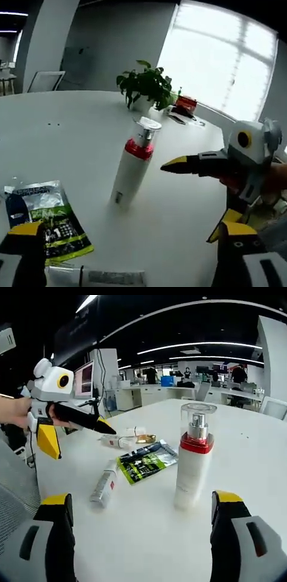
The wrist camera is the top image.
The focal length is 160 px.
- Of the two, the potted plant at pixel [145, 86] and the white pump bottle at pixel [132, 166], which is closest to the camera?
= white pump bottle
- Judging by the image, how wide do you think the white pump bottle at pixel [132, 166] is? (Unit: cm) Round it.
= 4
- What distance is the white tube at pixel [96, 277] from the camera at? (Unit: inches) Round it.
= 5
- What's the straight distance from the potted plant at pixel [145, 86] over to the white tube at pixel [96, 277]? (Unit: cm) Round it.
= 92
